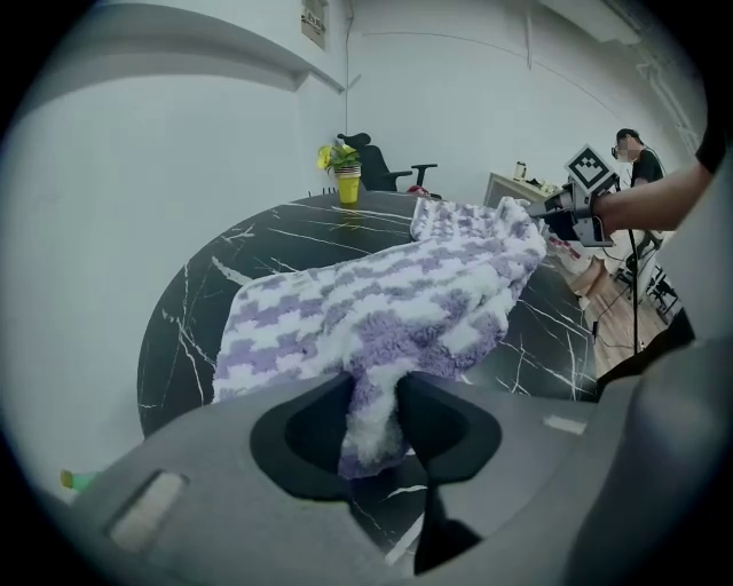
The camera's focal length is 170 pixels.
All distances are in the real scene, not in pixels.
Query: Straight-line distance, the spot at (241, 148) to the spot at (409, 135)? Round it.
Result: Roughly 151 centimetres in a straight line.
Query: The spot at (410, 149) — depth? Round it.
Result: Somewhere near 143 centimetres.
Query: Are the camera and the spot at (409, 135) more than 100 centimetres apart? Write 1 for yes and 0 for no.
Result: 1
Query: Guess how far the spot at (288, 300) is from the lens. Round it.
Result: Close to 17 centimetres.
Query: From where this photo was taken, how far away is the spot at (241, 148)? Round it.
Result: Looks like 56 centimetres.
